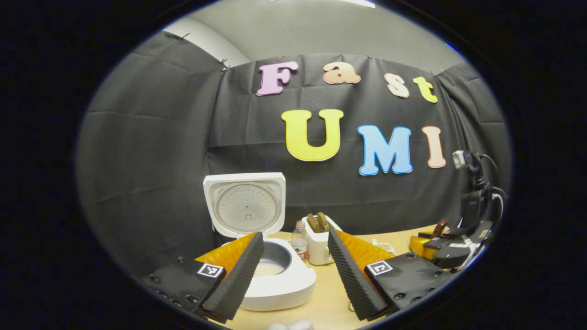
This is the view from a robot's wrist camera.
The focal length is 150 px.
is the spot at x=231, y=271 nearer to camera compared to the spot at x=237, y=237
Answer yes or no.

Yes.

Let me know whether the spot at x=282, y=178 is farther from the camera than 760 mm. Answer yes or no.

No.

Which is closer to where the photo was taken from, the spot at x=167, y=176 or the spot at x=258, y=116?

spot at x=167, y=176

